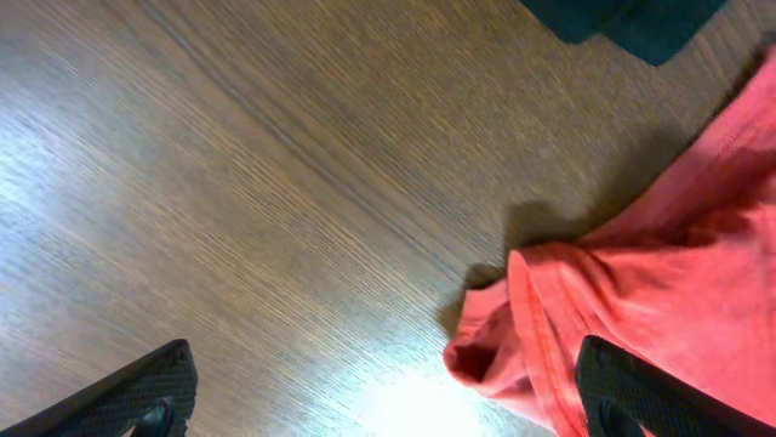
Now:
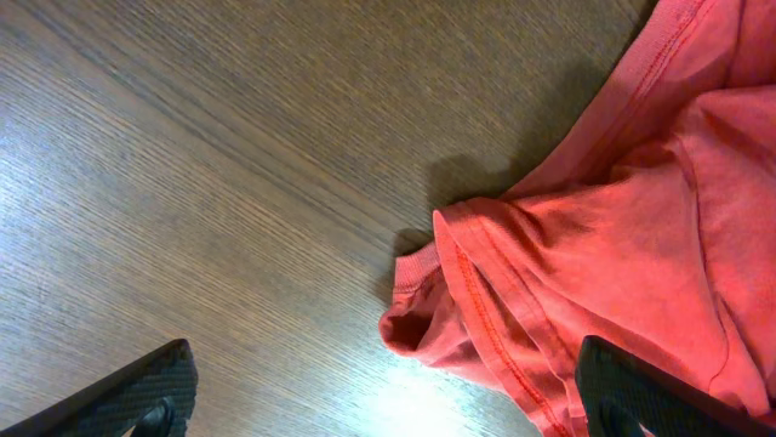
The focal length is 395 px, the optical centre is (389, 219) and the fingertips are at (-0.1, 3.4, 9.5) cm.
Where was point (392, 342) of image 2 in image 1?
[456, 372]
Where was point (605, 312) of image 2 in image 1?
[667, 365]
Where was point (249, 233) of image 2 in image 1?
[331, 253]
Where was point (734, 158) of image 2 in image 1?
out of view
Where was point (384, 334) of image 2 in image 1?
[449, 363]
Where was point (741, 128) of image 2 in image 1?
out of view
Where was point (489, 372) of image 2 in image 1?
[540, 408]
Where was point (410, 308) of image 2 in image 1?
[475, 340]
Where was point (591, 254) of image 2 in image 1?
[664, 310]
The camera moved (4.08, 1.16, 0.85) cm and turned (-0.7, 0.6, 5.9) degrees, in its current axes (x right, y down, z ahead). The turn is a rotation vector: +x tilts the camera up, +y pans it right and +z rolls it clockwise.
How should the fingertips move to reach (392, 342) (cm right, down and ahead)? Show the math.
Match in image 1: (456, 372)
Lens distortion: small
Without the rotation = (456, 372) rotated by (0.7, -0.6, -5.9) degrees = (466, 359)
Parallax in x = 466 − 392 = 74 px
Pixels from centre = 466 − 389 = 77 px
Depth = (focal length × move right − pixels from centre × move ahead) ÷ parallax = (395 × 4.08 − 77 × 0.85) ÷ 74 = (1611.6 − 65.45) ÷ 74 = 1546.15 ÷ 74 = 20.9 cm
Right of the camera = (x − centre x) × depth ÷ focal length = (392 − 389) × 20.9 ÷ 395 = 0.2 cm
Down from the camera = (y − centre y) × depth ÷ focal length = (342 − 219) × 20.9 ÷ 395 = 6.5 cm
Offset = (right, down, depth) − fingertips = (0.2, 6.5, 20.9) − (-0.1, 3.4, 9.5) = (0.3, 3.1, 11.4) cm
Between the fingers? no
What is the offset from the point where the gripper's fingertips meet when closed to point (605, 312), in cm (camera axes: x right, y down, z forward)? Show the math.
Match in image 1: (667, 365)
Lens distortion: small
Without the rotation = (667, 365) rotated by (0.7, -0.6, -5.9) degrees = (673, 330)
Parallax in x = 673 − 605 = 68 px
Pixels from centre = 673 − 389 = 284 px
Depth = (focal length × move right − pixels from centre × move ahead) ÷ parallax = (395 × 4.08 − 284 × 0.85) ÷ 68 = (1611.6 − 241.4) ÷ 68 = 1370.2 ÷ 68 = 20.2 cm
Right of the camera = (x − centre x) × depth ÷ focal length = (605 − 389) × 20.2 ÷ 395 = 11.0 cm
Down from the camera = (y − centre y) × depth ÷ focal length = (312 − 219) × 20.2 ÷ 395 = 4.8 cm
Offset = (right, down, depth) − fingertips = (11.0, 4.8, 20.2) − (-0.1, 3.4, 9.5) = (11.1, 1.4, 10.7) cm
Between the fingers? no
